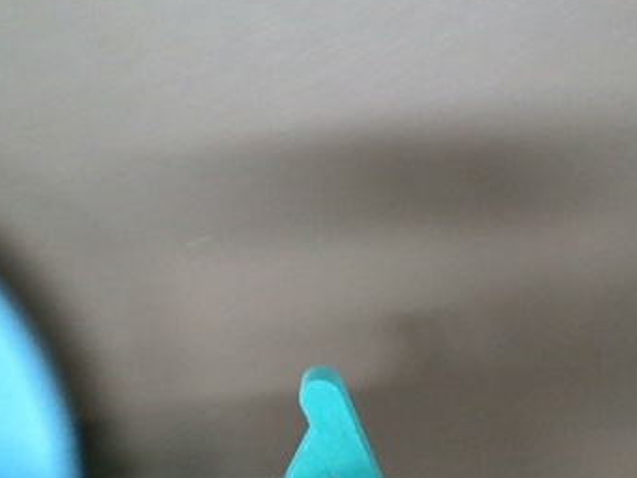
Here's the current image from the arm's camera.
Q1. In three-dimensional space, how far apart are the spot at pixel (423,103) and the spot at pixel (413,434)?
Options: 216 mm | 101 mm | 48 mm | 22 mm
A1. 101 mm

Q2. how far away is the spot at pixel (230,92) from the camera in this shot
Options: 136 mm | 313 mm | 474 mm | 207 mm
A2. 207 mm

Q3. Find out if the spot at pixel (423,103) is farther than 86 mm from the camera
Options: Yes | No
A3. Yes

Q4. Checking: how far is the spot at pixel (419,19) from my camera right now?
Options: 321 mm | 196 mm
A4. 196 mm

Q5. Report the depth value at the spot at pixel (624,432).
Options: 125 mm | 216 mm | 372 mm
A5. 216 mm

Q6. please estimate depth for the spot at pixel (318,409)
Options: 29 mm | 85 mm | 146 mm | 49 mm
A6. 146 mm

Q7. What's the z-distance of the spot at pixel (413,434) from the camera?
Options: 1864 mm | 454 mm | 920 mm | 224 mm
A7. 224 mm

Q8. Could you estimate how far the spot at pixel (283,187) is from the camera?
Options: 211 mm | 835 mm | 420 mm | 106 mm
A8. 211 mm

